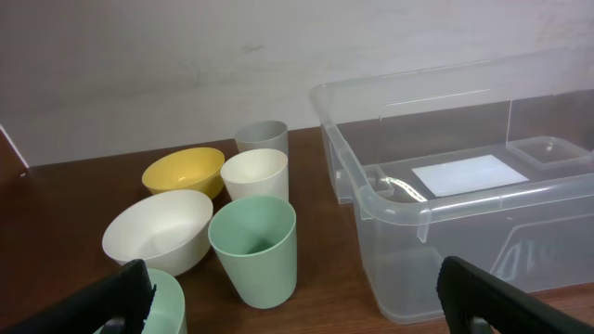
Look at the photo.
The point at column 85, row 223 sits 42.5 cm from the camera.
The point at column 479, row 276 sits 7.8 cm from the camera.
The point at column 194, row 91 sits 56.8 cm from the camera.
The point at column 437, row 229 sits 18.1 cm from the camera.
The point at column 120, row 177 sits 52.9 cm from the camera.
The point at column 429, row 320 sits 23.9 cm from the camera.
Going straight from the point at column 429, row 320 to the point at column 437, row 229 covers 10.5 cm.
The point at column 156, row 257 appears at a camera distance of 28.0 cm.
